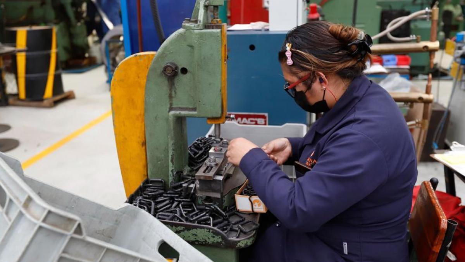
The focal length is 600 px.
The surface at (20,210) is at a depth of 2.36 m.
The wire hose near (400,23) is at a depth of 4.36 m.
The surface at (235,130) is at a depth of 3.89 m.
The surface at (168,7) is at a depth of 4.09 m.
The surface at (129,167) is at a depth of 3.17 m.
